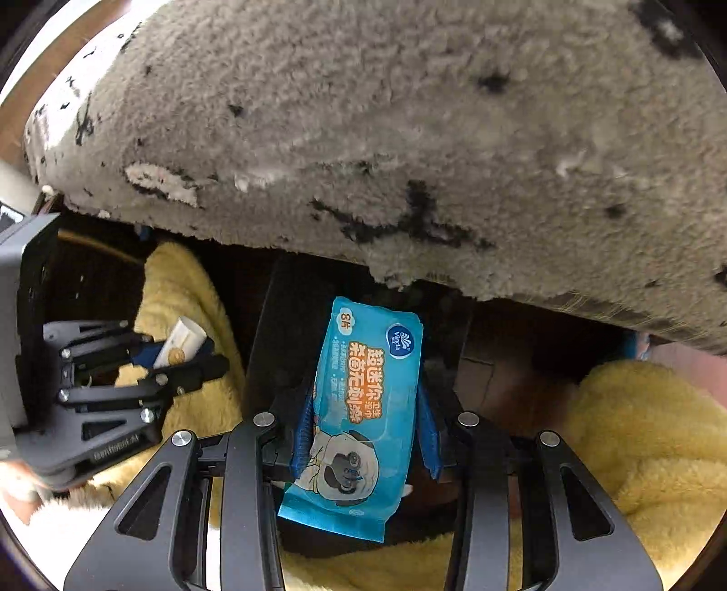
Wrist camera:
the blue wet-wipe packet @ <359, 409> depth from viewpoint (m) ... 0.10
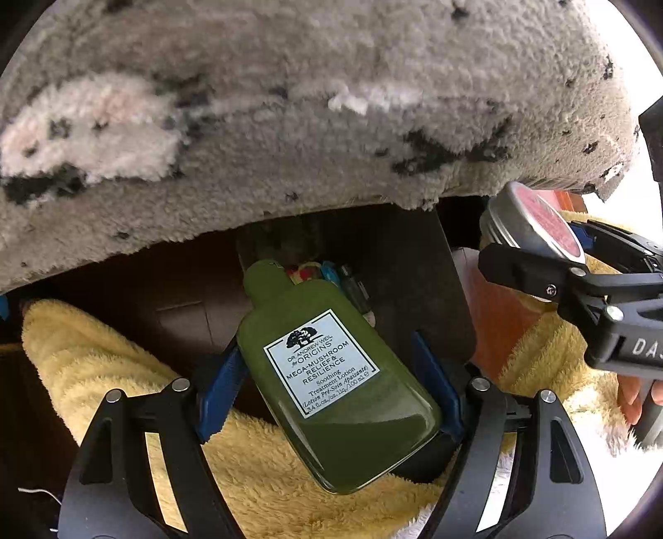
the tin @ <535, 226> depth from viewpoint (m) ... 0.08
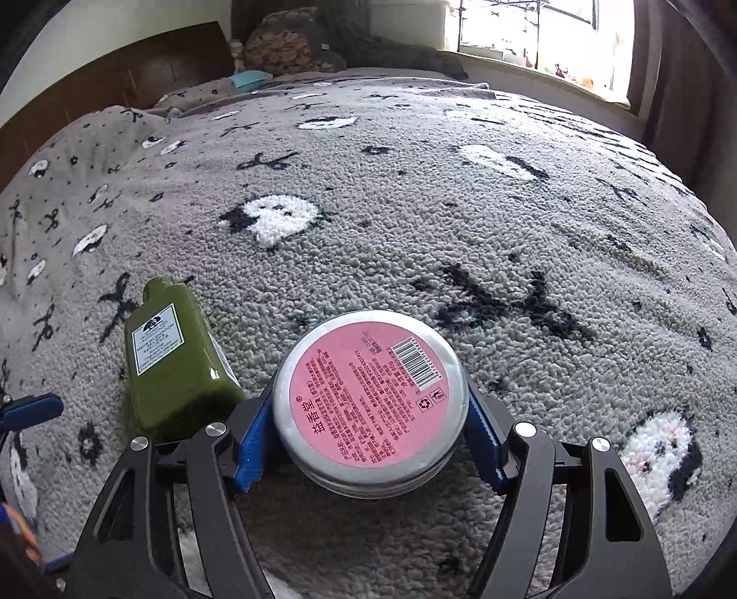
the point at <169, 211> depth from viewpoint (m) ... 0.24
